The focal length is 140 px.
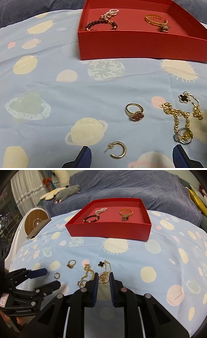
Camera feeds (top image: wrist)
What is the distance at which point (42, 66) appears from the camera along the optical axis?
0.692ft

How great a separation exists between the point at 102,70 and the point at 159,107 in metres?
0.090

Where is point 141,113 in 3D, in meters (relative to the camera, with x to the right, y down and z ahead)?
(0.042, 0.033, 0.154)

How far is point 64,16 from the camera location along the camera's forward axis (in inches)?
13.30

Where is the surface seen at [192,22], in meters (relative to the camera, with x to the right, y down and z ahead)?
(0.190, -0.154, 0.265)

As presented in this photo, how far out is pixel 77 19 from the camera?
0.318 metres

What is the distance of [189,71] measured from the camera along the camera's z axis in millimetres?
207

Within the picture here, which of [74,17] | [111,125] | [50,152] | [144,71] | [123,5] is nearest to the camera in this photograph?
[50,152]

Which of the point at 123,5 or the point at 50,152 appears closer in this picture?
the point at 50,152

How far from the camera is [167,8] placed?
36.1 cm

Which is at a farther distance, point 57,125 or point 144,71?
point 144,71

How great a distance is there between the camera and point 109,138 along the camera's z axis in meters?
0.137

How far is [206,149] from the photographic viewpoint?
121mm

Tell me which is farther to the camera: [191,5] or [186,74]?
[191,5]

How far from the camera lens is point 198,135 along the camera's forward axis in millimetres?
134

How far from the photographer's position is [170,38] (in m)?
0.191

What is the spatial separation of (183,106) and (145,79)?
0.203ft

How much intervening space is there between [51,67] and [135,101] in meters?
0.131

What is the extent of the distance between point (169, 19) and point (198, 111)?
0.958 ft

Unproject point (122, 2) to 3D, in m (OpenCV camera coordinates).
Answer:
(0.039, -0.231, 0.357)

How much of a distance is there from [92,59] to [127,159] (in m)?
0.149

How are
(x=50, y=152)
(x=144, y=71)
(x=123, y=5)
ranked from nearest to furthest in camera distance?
(x=50, y=152) → (x=144, y=71) → (x=123, y=5)

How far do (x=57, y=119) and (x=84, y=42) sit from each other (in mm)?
106
